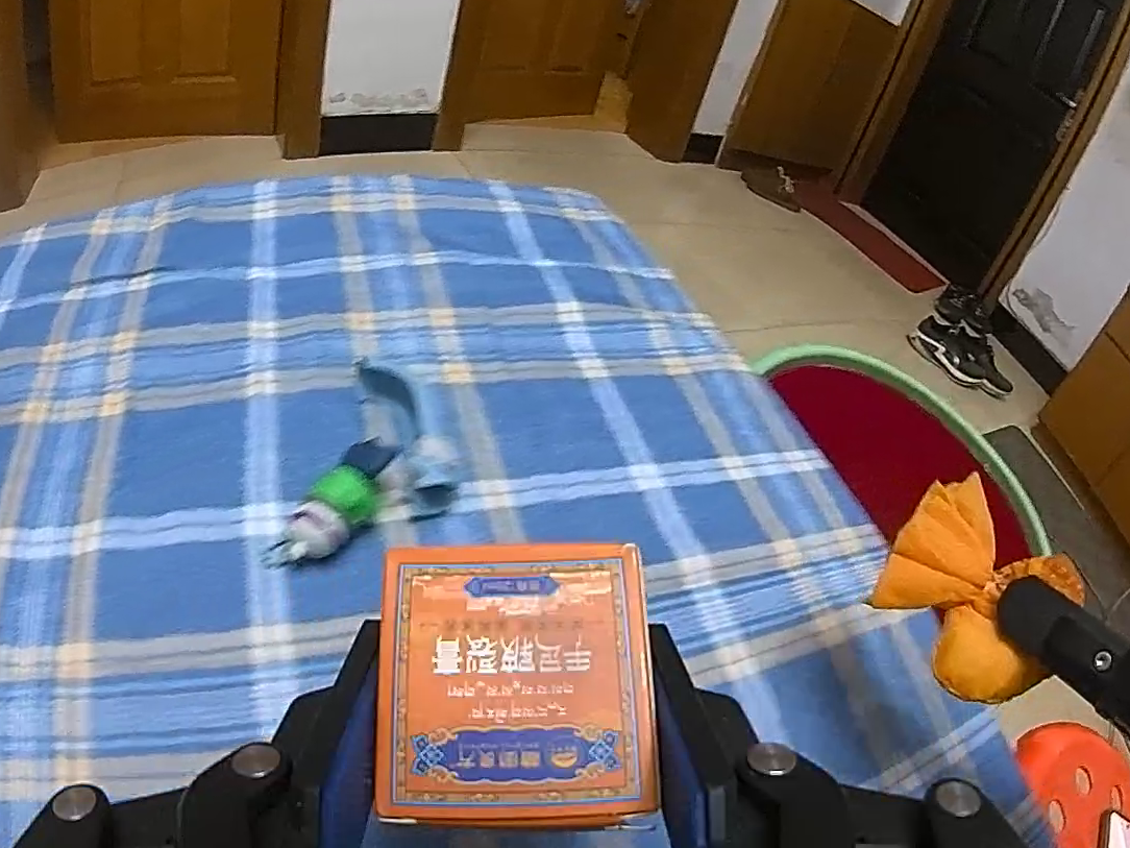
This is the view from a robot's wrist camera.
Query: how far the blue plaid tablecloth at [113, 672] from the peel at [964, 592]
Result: 25.2 centimetres
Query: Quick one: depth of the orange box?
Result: 9.6 centimetres
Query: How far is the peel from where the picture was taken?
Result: 14.9 centimetres
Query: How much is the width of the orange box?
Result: 4.4 centimetres
